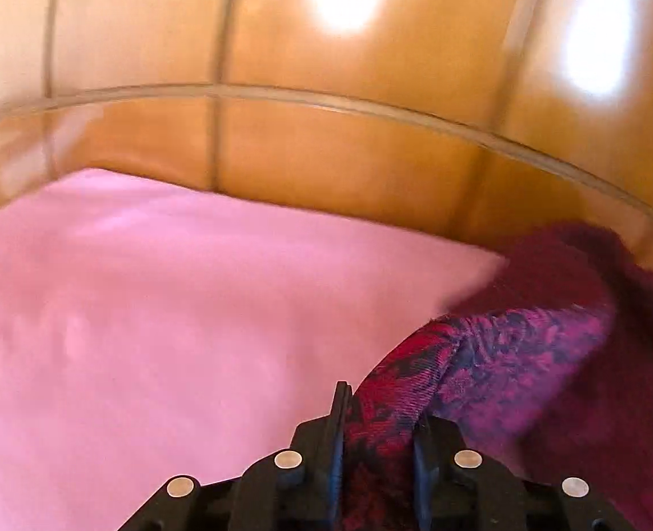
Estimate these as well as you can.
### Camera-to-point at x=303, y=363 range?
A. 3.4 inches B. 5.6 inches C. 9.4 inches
C

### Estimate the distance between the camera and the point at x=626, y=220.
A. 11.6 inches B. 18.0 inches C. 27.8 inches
B

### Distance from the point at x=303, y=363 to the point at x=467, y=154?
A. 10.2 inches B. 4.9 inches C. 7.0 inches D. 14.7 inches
D

